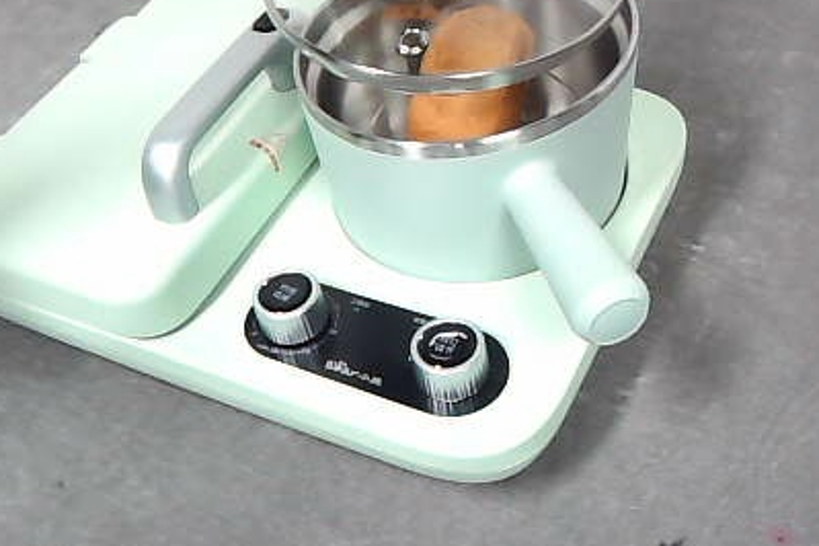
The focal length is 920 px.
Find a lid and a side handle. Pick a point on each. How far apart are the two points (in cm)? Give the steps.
Lid: at (380, 33), depth ≈ 41.8 cm
Side handle: at (604, 296), depth ≈ 34.5 cm
Gap across the image ≈ 14.8 cm
Depth gap = 41.8 - 34.5 = 7.3 cm
Straight-line distance = sqrt(gap across the image^2 + depth gap^2) = sqrt(14.8^2 + 7.3^2) = 16.5 cm
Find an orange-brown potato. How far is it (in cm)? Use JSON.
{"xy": [485, 35], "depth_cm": 41.2}
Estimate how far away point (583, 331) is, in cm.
35.2
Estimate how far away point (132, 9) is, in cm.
76.7
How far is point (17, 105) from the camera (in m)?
0.706
